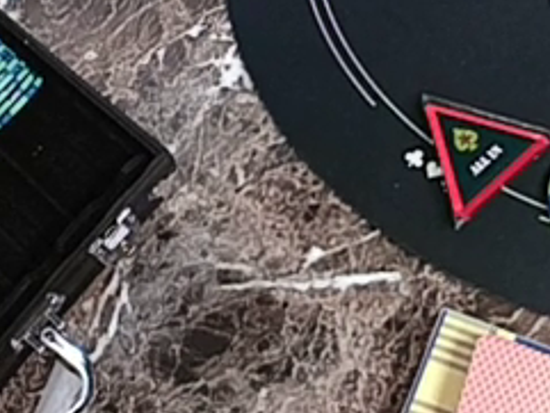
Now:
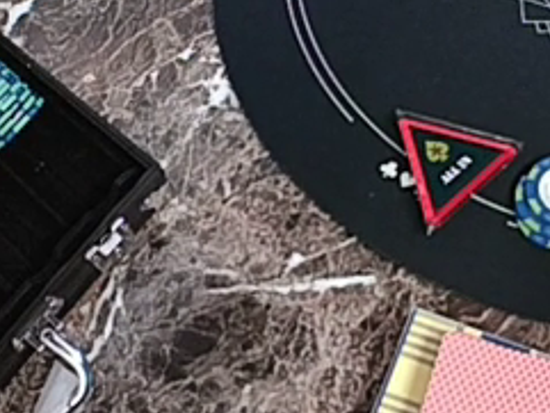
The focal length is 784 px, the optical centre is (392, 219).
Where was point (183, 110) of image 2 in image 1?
[193, 91]
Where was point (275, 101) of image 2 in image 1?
[291, 83]
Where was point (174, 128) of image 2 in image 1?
[183, 111]
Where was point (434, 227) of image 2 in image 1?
[463, 221]
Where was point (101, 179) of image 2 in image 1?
[105, 165]
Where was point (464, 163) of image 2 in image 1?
[494, 153]
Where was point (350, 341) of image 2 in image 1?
[373, 342]
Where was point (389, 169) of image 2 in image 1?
[414, 158]
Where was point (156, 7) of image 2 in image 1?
out of view
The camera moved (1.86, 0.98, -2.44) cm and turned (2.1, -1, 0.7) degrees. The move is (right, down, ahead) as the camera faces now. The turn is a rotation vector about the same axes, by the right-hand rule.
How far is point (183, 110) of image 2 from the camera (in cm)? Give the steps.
Same point in image 1: (193, 91)
Lens distortion: too large to triangulate
Depth ≈ 42.6 cm
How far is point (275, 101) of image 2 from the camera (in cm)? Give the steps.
Same point in image 1: (291, 83)
Lens distortion: small
Without the rotation = (291, 83) rotated by (-2.1, 1, -0.7) degrees = (304, 114)
Parallax in x = 304 - 275 = 29 px
Pixels from centre = 304 - 392 = -88 px
Depth = (focal length × move right - pixels from centre × move ahead) / parallax = (784 × 1.86 - (-88) × (-2.44)) / 29 = (1458.24 - 214.72) / 29 = 1243.52 / 29 = 42.9 cm
